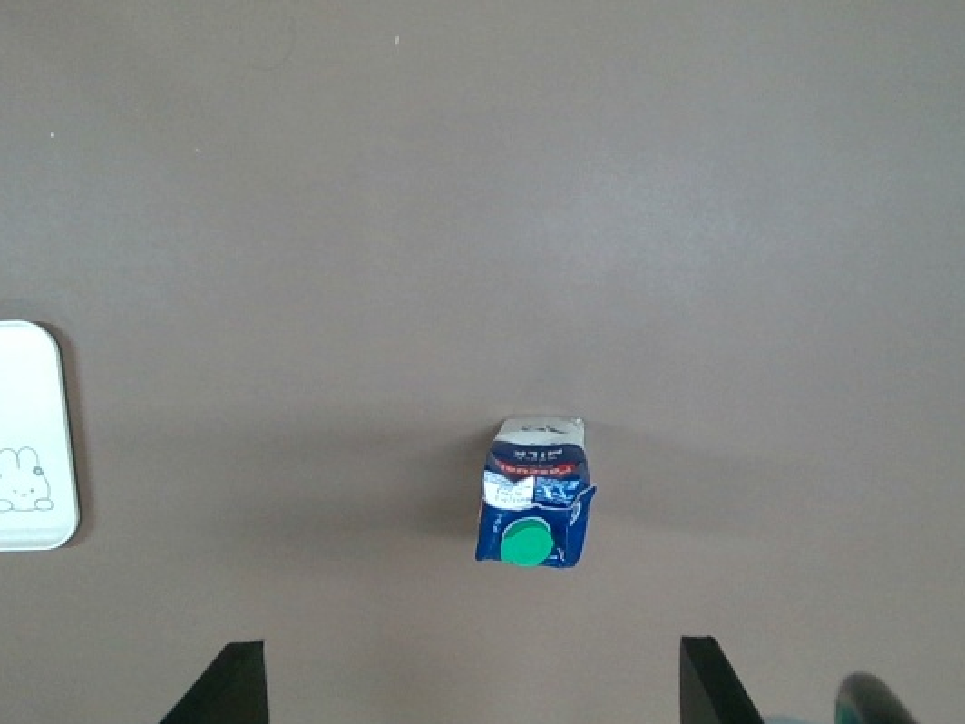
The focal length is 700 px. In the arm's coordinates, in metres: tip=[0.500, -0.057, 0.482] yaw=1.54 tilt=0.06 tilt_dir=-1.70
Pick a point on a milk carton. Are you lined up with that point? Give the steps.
Milk carton: pixel (537, 487)
Going straight down, the gripper lands at: (535, 402)
Gap right in the image: about 0.008 m
Gap up in the image: about -0.031 m
Image right, in the arm's axes = (cos(yaw), sin(yaw)) = (cos(1.54), sin(1.54)) = (0.031, 1.000)
Image up, in the arm's axes = (-sin(yaw), cos(yaw)) = (-1.000, 0.031)
Move = gap right * image right + gap up * image up = 0.008 * (0.031, 1.000) + (-0.031) * (-1.000, 0.031) = (0.031, 0.007) m
Goal = tip + move = (0.500, -0.057) + (0.031, 0.007) = (0.531, -0.050) m
Distance to move = sqrt(0.031^2 + 0.007^2) = 0.032 m
Lined up (within 0.02 m)? 0.032 >= 0.02, so no
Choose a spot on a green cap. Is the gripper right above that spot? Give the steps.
Green cap: pixel (525, 547)
Going straight down, the gripper lands at: (535, 402)
Gap right in the image: about -0.001 m
Gap up in the image: about -0.070 m
Image right, in the arm's axes = (cos(yaw), sin(yaw)) = (cos(1.54), sin(1.54)) = (0.031, 1.000)
Image up, in the arm's axes = (-sin(yaw), cos(yaw)) = (-1.000, 0.031)
Move = gap right * image right + gap up * image up = -0.001 * (0.031, 1.000) + (-0.070) * (-1.000, 0.031) = (0.070, -0.003) m
Goal = tip + move = (0.500, -0.057) + (0.070, -0.003) = (0.570, -0.060) m
Distance to move = sqrt(0.070^2 + (-0.003)^2) = 0.070 m
Lined up (within 0.02 m)? 0.070 >= 0.02, so no
